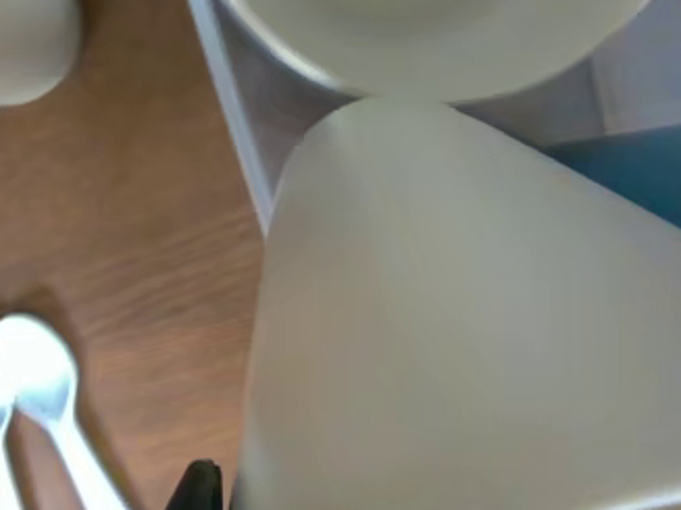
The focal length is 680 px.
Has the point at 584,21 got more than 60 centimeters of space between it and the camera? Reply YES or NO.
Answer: NO
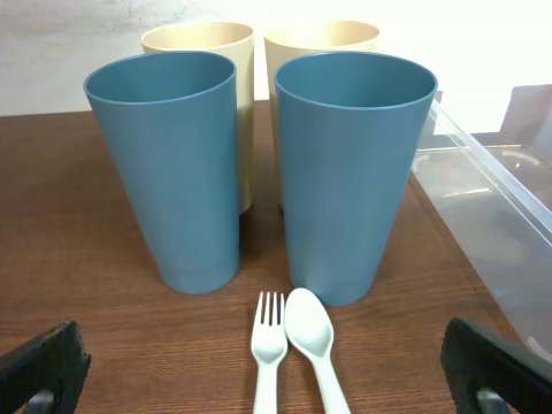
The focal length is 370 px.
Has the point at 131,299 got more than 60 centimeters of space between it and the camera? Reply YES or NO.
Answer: NO
